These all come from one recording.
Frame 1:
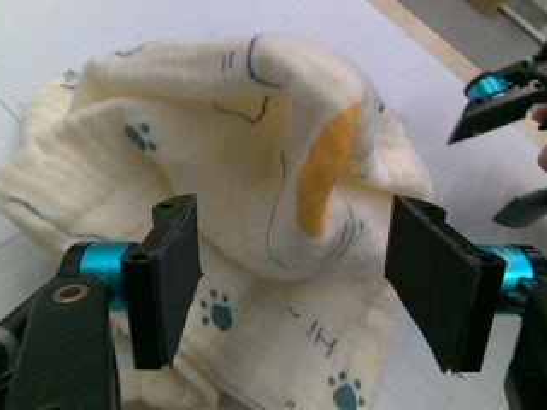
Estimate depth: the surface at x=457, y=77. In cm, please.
35.6
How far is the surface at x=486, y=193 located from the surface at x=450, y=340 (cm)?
23.7
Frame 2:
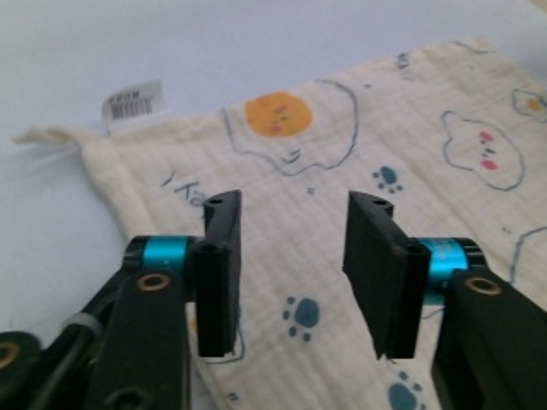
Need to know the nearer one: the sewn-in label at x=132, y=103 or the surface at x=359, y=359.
surface at x=359, y=359
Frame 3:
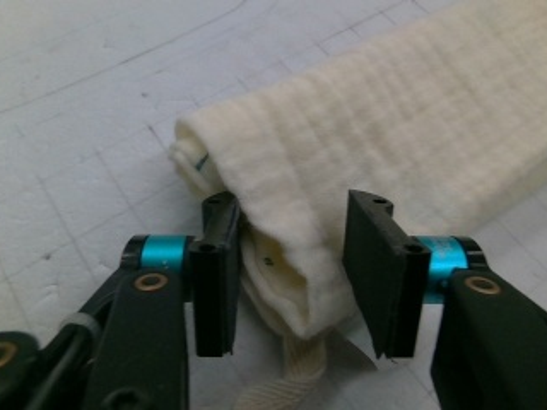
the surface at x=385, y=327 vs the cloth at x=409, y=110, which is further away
cloth at x=409, y=110
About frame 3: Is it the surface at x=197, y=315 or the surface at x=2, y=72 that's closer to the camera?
surface at x=197, y=315
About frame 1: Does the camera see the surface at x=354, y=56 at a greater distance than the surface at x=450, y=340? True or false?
True
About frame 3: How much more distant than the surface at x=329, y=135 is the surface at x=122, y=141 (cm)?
2.1
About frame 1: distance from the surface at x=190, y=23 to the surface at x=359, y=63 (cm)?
13.6
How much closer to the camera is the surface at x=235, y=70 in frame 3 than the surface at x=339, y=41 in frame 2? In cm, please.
10.8
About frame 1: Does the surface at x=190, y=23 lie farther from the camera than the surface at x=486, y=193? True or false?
False
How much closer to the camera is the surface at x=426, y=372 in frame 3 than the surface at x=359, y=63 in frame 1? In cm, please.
19.0
